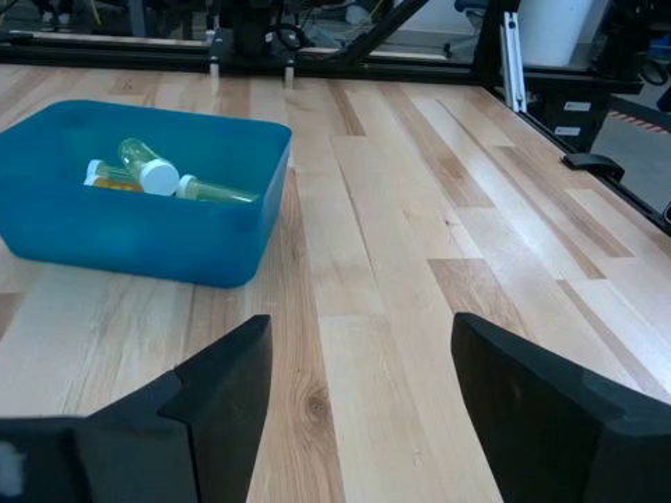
Is it the case that the spot at [615, 368] lies farther from the camera than the spot at [225, 55]? (yes/no) No
Find how much deeper the spot at [491, 49] is than the spot at [545, 477] in this image. 65.3 cm
What's the camera depth reading for the spot at [94, 158]? 36.2 cm
What's the depth to the spot at [250, 298]? 28.6 cm
